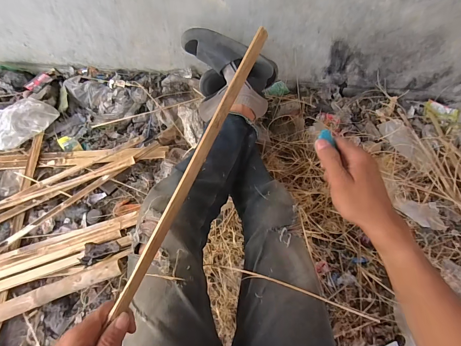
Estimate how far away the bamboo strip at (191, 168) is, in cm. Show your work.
Endpoints: (265, 28), (114, 318)
True size ≈ 40.9 cm
Apparent size = √((265 - 114)² + (318 - 28)²) = 327 px
Focal length ≈ 280 px
Distance = focal length × true size / apparent size = 280 × 40.9 / 327 = 35.0 cm
